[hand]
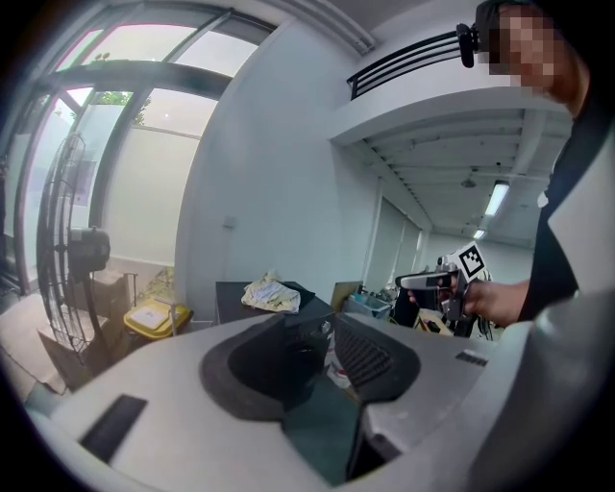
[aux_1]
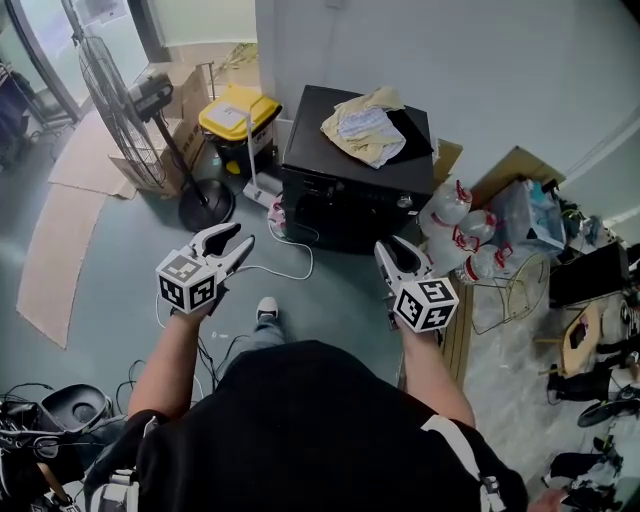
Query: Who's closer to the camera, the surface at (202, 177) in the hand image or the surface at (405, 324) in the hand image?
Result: the surface at (202, 177) in the hand image
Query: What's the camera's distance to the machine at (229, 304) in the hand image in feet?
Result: 2.0 ft
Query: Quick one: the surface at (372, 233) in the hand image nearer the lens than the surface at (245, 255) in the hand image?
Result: no
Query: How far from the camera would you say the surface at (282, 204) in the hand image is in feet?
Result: 4.2 ft
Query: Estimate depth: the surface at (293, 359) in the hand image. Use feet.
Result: 1.9 ft
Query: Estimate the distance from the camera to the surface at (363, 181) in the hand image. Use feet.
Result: 6.2 ft
